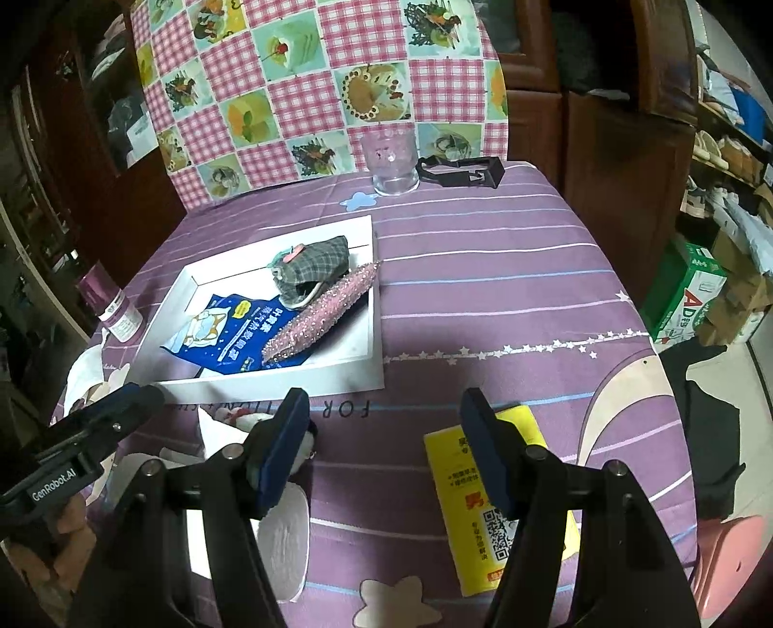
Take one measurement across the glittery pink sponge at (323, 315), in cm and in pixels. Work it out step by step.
Real span ≈ 2.1 cm
Opposite edges: (312, 302), (333, 326)
Span in pixels = √((333 − 312)² + (326 − 302)²) = 32 px
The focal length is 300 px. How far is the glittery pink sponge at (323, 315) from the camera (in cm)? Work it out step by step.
Distance from the camera = focal length × real span ÷ span in pixels = 300 × 2.1 ÷ 32 = 19.7 cm
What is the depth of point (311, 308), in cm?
19.2
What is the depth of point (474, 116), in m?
0.41
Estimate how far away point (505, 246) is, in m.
0.29
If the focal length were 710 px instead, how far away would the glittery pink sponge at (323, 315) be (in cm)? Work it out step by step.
Distance from the camera = focal length × real span ÷ span in pixels = 710 × 2.1 ÷ 32 = 46.6 cm
